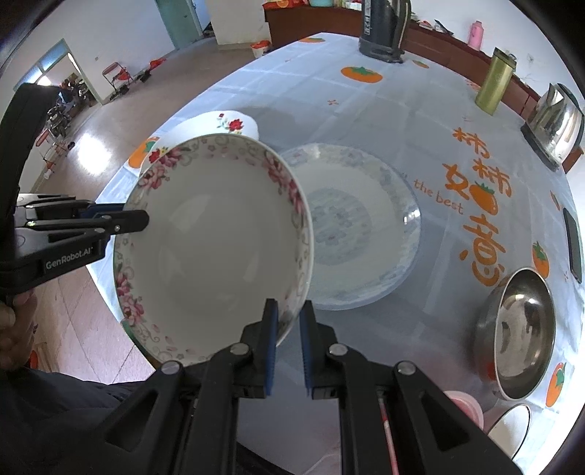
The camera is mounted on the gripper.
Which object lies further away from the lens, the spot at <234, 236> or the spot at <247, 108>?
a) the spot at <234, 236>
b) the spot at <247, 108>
b
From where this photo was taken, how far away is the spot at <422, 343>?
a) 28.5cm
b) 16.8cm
b
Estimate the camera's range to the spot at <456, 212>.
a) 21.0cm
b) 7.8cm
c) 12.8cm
a
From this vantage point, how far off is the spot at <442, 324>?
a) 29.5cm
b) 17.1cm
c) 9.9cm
b
